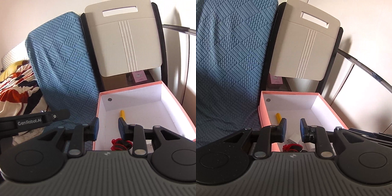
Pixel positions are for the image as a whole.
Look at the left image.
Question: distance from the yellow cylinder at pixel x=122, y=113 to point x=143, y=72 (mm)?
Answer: 988 millimeters

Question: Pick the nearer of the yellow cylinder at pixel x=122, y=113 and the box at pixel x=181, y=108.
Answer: the box

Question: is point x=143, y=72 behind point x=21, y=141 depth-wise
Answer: yes

